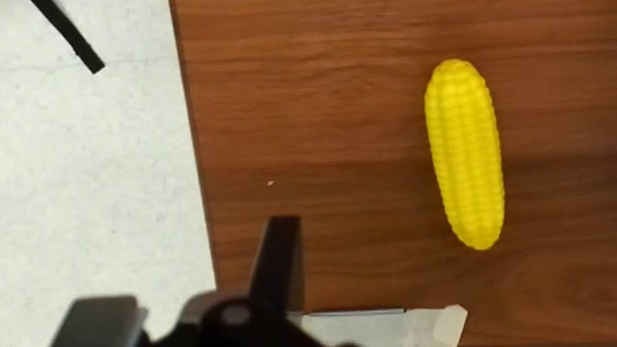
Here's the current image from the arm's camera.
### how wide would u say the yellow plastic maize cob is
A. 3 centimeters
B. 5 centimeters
A. 3 centimeters

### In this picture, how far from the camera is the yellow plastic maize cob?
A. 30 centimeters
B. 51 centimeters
A. 30 centimeters

